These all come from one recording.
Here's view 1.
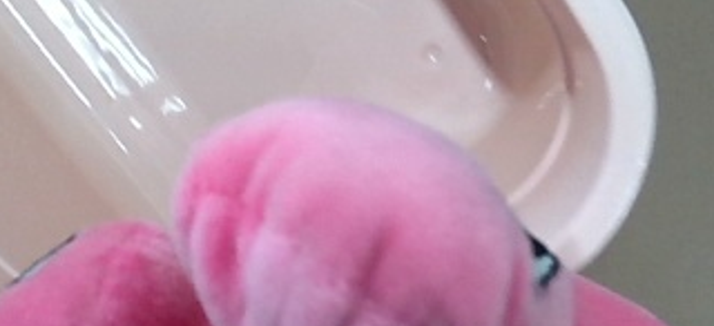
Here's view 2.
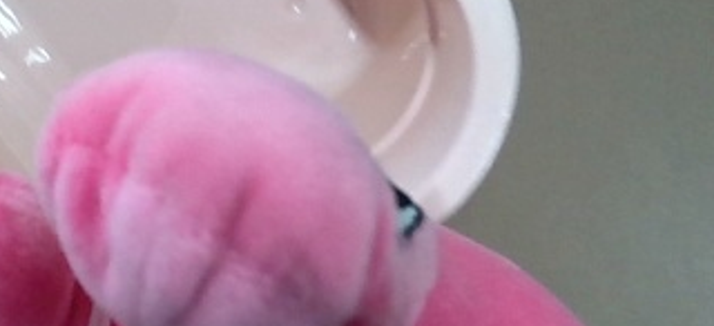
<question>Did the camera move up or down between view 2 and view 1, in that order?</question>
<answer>up</answer>
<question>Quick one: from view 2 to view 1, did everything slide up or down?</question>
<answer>down</answer>
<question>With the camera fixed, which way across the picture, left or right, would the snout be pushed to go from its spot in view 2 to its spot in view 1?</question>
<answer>right</answer>
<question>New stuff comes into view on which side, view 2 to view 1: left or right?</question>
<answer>left</answer>
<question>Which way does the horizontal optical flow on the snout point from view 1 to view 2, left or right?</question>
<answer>left</answer>
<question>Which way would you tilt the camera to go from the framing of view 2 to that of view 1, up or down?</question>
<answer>up</answer>
